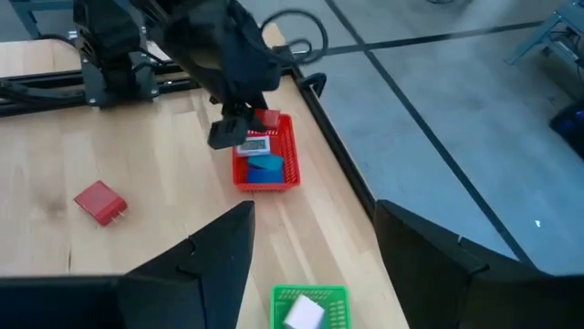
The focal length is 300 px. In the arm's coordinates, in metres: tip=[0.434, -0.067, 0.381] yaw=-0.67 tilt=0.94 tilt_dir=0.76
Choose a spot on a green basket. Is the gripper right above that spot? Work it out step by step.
Green basket: pixel (329, 296)
Spot straight below the gripper: (246, 316)
Error right in the image: about 0.117 m
Error up in the image: about 0.025 m
Image right, in the arm's axes = (cos(yaw), sin(yaw)) = (cos(-0.67), sin(-0.67)) = (0.784, -0.621)
Image up, in the arm's axes = (-sin(yaw), cos(yaw)) = (0.621, 0.784)
Move = error right * image right + error up * image up = 0.117 * (0.784, -0.621) + 0.025 * (0.621, 0.784) = (0.107, -0.053) m
Goal = tip + move = (0.434, -0.067) + (0.107, -0.053) = (0.541, -0.120) m
Length of the move = sqrt(0.107^2 + (-0.053)^2) = 0.119 m
Lined up (within 0.02 m)? 0.119 >= 0.02, so no
